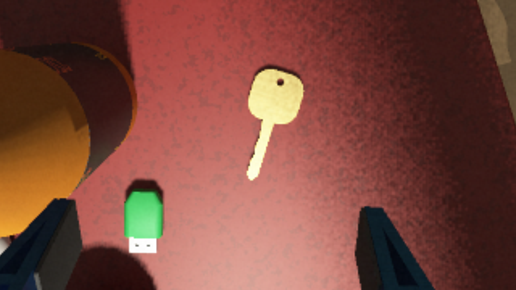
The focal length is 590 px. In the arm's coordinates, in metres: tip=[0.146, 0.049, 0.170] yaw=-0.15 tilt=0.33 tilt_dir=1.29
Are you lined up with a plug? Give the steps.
Plug: at (144, 219)
Going straight down, the gripper lands at: (230, 112)
Gap right in the picture ≈ -0.043 m
Gap up in the picture ≈ -0.055 m
Picture right, in the arm's axes = (cos(yaw), sin(yaw)) = (cos(-0.15), sin(-0.15)) = (0.989, -0.149)
Picture up, in the arm's axes = (-sin(yaw), cos(yaw)) = (0.149, 0.989)
Move = gap right * picture right + gap up * picture up = -0.043 * (0.989, -0.149) + (-0.055) * (0.149, 0.989) = (-0.051, -0.048) m
Goal = tip + move = (0.146, 0.049) + (-0.051, -0.048) = (0.095, 0.001) m
Length of the move = sqrt((-0.051)^2 + (-0.048)^2) = 0.070 m
Lined up (within 0.02 m)? 0.070 >= 0.02, so no
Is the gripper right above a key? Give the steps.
Key: at (271, 107)
Going straight down, the gripper lands at: (230, 112)
Gap right in the picture ≈ 0.022 m
Gap up in the picture ≈ 0.004 m
Picture right, in the arm's axes = (cos(yaw), sin(yaw)) = (cos(-0.15), sin(-0.15)) = (0.989, -0.149)
Picture up, in the arm's axes = (-sin(yaw), cos(yaw)) = (0.149, 0.989)
Move = gap right * picture right + gap up * picture up = 0.022 * (0.989, -0.149) + 0.004 * (0.149, 0.989) = (0.022, 0.001) m
Goal = tip + move = (0.146, 0.049) + (0.022, 0.001) = (0.168, 0.050) m
Length of the move = sqrt(0.022^2 + 0.001^2) = 0.022 m
Lined up (within 0.02 m)? 0.022 >= 0.02, so no
